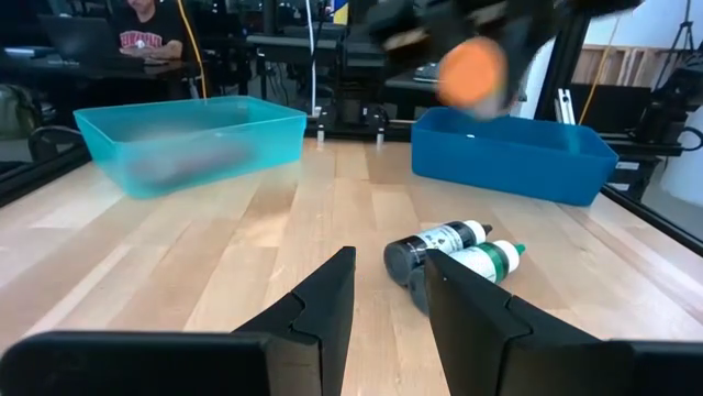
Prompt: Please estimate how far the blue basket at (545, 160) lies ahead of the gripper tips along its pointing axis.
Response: 33.6 cm ahead.

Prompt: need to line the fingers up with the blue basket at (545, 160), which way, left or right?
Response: For the blue basket at (545, 160), it's right.

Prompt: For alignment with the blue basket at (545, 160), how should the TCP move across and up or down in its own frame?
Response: It's 22.6 cm right and 4.6 cm down in the gripper's frame.

